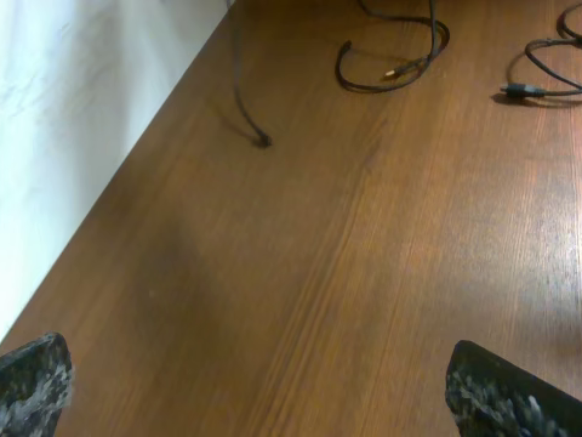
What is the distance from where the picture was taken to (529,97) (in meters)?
0.538

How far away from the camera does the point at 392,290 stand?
434mm

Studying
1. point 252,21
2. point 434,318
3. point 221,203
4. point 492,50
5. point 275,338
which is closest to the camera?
point 434,318

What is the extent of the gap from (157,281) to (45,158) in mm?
242

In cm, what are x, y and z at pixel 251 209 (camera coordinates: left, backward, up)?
(5.5, -54.5, 1.3)

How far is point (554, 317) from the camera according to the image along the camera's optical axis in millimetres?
384

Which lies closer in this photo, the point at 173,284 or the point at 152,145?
the point at 173,284

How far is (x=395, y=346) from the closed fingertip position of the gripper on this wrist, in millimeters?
339

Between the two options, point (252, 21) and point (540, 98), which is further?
point (252, 21)

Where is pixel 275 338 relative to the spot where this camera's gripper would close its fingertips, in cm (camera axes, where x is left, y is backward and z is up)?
(1.0, -33.9, -9.8)

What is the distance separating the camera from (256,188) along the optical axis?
56.3 cm

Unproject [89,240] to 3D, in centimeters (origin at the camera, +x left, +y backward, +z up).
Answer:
(31.1, -58.5, -3.5)

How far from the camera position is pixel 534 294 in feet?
1.310

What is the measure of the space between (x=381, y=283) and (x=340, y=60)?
418 millimetres

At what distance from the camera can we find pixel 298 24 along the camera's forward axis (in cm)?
77.5

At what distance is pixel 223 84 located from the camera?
2.388 feet

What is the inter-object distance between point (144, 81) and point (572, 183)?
2.145 ft

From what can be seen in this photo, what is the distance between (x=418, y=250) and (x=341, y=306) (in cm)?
10.8

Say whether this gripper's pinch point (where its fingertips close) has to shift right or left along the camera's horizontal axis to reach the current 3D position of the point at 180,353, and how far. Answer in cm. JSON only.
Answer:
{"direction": "left", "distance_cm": 12.2}

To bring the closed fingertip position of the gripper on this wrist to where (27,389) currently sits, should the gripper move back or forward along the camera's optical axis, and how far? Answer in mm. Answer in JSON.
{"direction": "back", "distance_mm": 21}

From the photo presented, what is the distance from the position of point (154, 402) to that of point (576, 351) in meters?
0.418

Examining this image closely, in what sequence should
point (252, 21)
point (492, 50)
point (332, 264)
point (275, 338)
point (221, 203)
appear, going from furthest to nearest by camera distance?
point (252, 21) → point (492, 50) → point (221, 203) → point (332, 264) → point (275, 338)

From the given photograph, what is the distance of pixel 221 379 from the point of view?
422mm

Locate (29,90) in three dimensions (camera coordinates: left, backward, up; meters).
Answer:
(0.351, -0.503, 0.172)

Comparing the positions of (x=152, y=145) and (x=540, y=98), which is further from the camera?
(x=152, y=145)

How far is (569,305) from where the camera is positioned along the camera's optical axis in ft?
1.270

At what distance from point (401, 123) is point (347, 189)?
0.134 metres
